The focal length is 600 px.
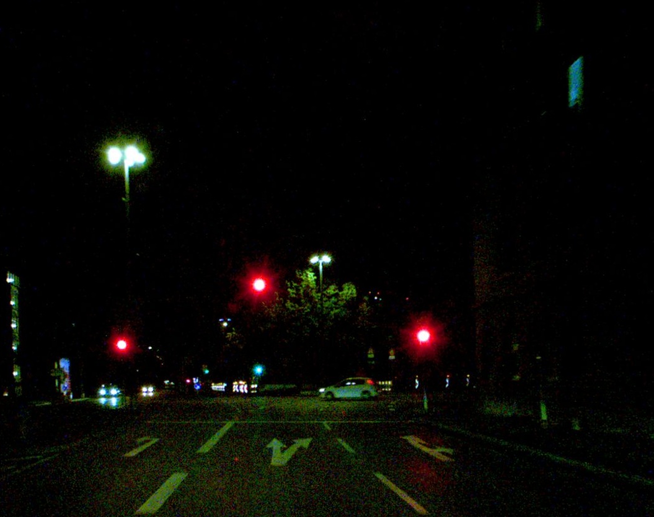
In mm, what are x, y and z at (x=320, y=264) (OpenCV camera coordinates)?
(-617, 505, 56722)

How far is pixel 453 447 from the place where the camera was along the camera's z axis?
13.3 m

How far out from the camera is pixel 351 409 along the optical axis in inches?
1152

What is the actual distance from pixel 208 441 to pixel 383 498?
834cm

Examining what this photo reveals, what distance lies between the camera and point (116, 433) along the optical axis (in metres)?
16.7

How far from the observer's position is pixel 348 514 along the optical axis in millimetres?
6626

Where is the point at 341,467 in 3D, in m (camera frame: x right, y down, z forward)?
(0.30, 3.58, 10.26)

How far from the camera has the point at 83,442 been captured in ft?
43.9

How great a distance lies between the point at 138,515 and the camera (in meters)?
6.36

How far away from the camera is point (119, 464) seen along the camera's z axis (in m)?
10.4

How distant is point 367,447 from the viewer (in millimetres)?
13412

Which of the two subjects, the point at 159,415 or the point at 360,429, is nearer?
the point at 360,429

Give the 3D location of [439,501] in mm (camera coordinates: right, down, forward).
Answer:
(1452, 2996, 7452)

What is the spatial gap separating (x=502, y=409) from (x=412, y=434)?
502cm

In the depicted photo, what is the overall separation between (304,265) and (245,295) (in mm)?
30943

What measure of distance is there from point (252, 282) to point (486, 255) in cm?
1107

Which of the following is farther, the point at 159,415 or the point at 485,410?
the point at 159,415

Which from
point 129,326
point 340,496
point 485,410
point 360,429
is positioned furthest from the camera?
point 129,326

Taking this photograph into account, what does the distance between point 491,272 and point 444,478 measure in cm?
1309

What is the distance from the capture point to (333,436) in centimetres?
1611

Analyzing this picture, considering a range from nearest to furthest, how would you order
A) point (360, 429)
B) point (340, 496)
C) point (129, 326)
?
1. point (340, 496)
2. point (360, 429)
3. point (129, 326)

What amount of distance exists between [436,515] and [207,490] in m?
3.30
